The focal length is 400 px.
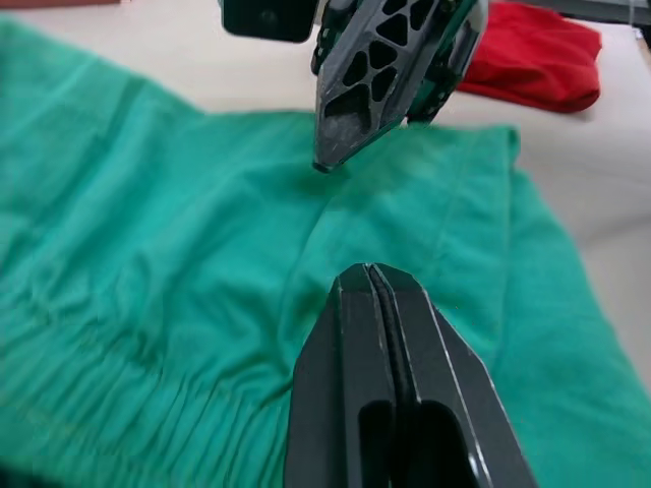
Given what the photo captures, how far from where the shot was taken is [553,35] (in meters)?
0.34

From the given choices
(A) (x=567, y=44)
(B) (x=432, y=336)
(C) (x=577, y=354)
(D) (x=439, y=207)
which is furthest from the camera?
(A) (x=567, y=44)

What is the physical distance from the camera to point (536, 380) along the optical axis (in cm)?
8.9

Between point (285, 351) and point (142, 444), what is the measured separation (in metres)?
0.03

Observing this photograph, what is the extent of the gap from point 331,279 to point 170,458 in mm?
54

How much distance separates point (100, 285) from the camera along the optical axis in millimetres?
98

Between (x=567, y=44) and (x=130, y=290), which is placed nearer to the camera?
(x=130, y=290)

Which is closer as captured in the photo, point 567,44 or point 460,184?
point 460,184

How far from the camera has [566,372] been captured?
0.289ft

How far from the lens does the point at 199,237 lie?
111 mm

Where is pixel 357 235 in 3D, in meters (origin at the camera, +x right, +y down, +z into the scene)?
(0.009, -0.002, 0.119)

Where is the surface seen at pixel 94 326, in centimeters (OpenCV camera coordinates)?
(-5.2, 1.9, 8.8)

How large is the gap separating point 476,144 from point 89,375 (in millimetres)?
140

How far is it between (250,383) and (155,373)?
20 millimetres

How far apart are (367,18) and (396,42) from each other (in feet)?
0.04

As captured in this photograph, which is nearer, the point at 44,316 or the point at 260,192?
the point at 44,316

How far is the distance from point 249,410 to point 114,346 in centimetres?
3.3

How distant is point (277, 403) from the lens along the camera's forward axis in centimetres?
8.2

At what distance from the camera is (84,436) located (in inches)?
3.02

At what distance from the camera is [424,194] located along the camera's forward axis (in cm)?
12.9

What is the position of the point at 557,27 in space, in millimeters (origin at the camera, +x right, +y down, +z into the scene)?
(214, -198, 364)

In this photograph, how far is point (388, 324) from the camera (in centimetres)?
6.9

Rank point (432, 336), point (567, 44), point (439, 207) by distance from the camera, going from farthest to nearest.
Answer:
point (567, 44) → point (439, 207) → point (432, 336)
